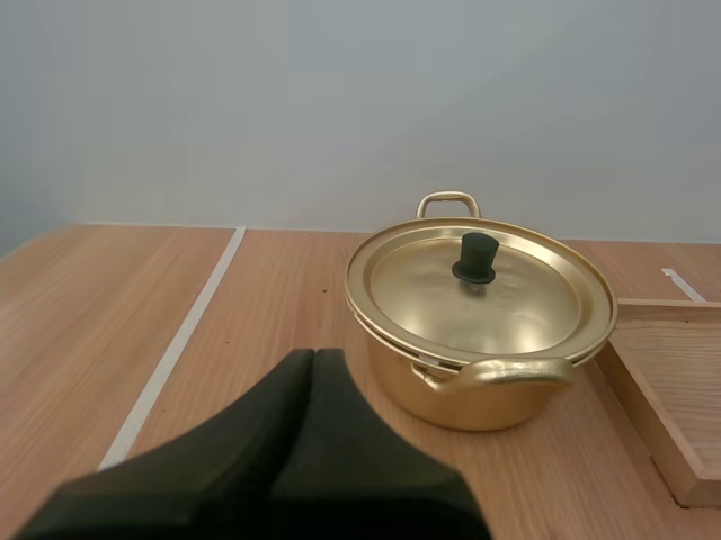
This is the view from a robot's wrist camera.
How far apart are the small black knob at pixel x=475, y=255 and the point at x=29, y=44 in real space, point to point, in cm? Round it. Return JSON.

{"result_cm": 45}

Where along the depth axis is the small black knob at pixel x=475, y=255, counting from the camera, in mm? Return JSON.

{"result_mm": 269}

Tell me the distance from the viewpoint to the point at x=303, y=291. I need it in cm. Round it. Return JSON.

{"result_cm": 40}

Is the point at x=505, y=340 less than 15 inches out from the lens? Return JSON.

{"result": true}

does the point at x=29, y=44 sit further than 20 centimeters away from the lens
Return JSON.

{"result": true}

